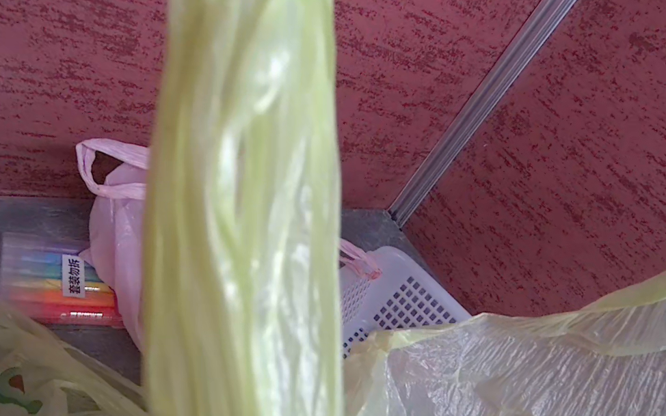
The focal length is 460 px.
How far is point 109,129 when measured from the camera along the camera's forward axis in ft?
1.692

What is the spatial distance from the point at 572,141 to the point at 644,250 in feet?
0.626

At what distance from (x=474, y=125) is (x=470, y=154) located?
5.1 centimetres

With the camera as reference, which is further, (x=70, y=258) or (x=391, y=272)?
(x=391, y=272)

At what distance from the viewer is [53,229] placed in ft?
1.566

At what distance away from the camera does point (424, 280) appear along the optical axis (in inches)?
24.03

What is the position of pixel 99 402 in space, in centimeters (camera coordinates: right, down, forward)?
(-18.9, 14.8, 34.8)

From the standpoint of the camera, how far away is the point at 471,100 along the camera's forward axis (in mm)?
878

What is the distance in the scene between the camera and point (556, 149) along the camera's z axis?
800mm

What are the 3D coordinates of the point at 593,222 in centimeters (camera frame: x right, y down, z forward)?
(40.9, 2.6, 75.5)

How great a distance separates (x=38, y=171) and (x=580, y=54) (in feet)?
2.604

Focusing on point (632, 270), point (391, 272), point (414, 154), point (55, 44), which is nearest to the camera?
point (55, 44)

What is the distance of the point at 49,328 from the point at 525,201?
0.741 meters

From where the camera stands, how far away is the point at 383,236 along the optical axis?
87.3 centimetres

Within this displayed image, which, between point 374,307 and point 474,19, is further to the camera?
point 474,19

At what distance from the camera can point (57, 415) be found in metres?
0.310

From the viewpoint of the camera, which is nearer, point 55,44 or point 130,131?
point 55,44

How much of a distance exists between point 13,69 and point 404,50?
19.07 inches

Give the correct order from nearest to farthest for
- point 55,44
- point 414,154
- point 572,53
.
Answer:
1. point 55,44
2. point 572,53
3. point 414,154

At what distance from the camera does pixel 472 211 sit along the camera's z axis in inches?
35.36

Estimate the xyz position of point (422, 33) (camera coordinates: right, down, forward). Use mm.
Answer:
(124, -226, 690)

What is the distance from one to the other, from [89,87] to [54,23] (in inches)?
2.63

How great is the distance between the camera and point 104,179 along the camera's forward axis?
1.410 feet
